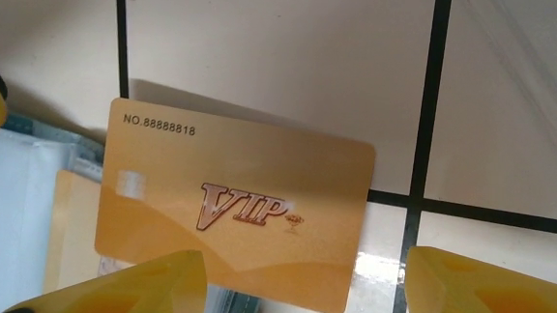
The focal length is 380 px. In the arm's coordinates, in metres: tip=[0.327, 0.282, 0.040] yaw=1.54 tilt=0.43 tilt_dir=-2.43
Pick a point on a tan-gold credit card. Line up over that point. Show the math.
Tan-gold credit card: pixel (237, 201)
Going straight down, the gripper lands at: (326, 232)
Error right in the image ≈ -0.027 m
Error up in the image ≈ 0.009 m
Image right, in the arm's axes = (cos(yaw), sin(yaw)) = (cos(1.54), sin(1.54)) = (0.031, 1.000)
Image up, in the arm's axes = (-sin(yaw), cos(yaw)) = (-1.000, 0.031)
Move = error right × image right + error up × image up = -0.027 × (0.031, 1.000) + 0.009 × (-1.000, 0.031) = (-0.010, -0.027) m
New position = tip + move = (0.327, 0.282) + (-0.010, -0.027) = (0.317, 0.255) m
Distance to move = √((-0.010)² + (-0.027)²) = 0.029 m
Lined up before the move (within 0.02 m)? 0.029 ≥ 0.02, so no
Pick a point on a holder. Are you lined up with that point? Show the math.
Holder: pixel (26, 211)
Going straight down, the gripper lands at: (326, 232)
Error right in the image ≈ -0.112 m
Error up in the image ≈ -0.001 m
Image right, in the arm's axes = (cos(yaw), sin(yaw)) = (cos(1.54), sin(1.54)) = (0.031, 1.000)
Image up, in the arm's axes = (-sin(yaw), cos(yaw)) = (-1.000, 0.031)
Move = error right × image right + error up × image up = -0.112 × (0.031, 1.000) + (-0.001) × (-1.000, 0.031) = (-0.002, -0.112) m
New position = tip + move = (0.327, 0.282) + (-0.002, -0.112) = (0.325, 0.170) m
Distance to move = √((-0.002)² + (-0.112)²) = 0.112 m
Lined up (within 0.02 m)? 0.112 ≥ 0.02, so no
